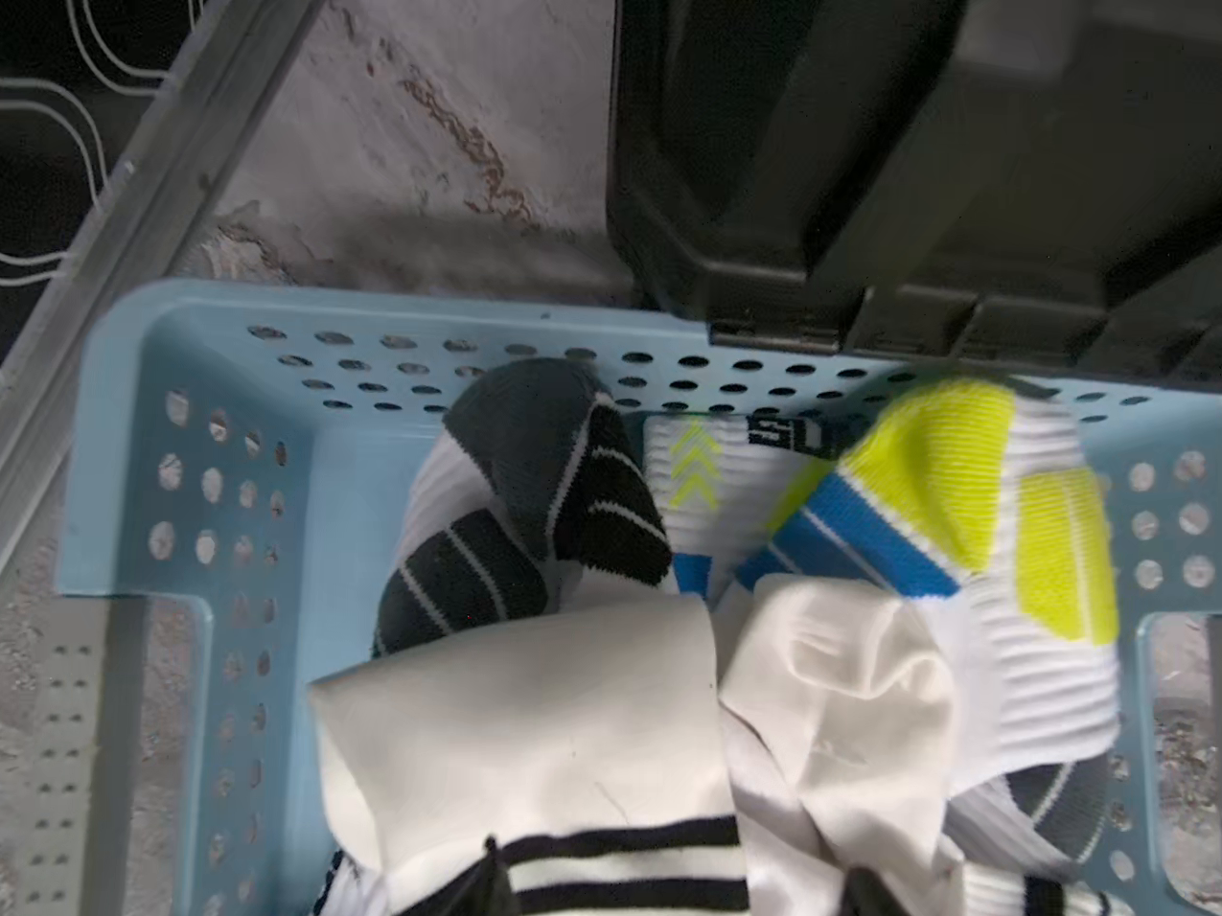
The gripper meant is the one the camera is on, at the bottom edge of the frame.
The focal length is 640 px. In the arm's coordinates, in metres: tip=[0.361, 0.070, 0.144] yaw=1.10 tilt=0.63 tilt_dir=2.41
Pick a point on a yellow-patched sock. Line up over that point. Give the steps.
Yellow-patched sock: pixel (947, 479)
Spot straight below the gripper: (643, 824)
Error right in the image ≈ 0.075 m
Error up in the image ≈ 0.074 m
Image right, in the arm's axes = (cos(yaw), sin(yaw)) = (cos(1.10), sin(1.10)) = (0.454, 0.891)
Image up, in the arm's axes = (-sin(yaw), cos(yaw)) = (-0.891, 0.454)
Move = error right × image right + error up × image up = 0.075 × (0.454, 0.891) + 0.074 × (-0.891, 0.454) = (-0.032, 0.100) m
New position = tip + move = (0.361, 0.070) + (-0.032, 0.100) = (0.329, 0.170) m
Length of the move = √((-0.032)² + 0.100²) = 0.105 m
Lined up already (within 0.02 m)? 0.105 ≥ 0.02, so no
